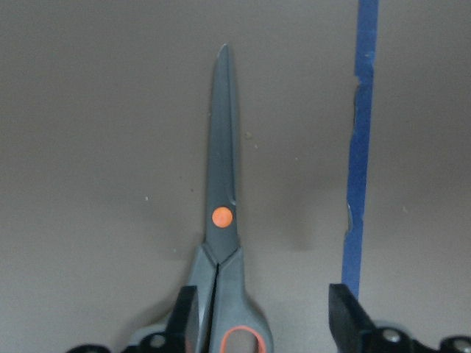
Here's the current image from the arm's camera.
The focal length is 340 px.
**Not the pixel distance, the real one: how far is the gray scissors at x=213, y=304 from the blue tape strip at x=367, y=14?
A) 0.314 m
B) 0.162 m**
B

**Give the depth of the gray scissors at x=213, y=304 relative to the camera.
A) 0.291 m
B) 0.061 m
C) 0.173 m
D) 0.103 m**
C

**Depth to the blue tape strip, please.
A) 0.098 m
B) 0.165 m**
B

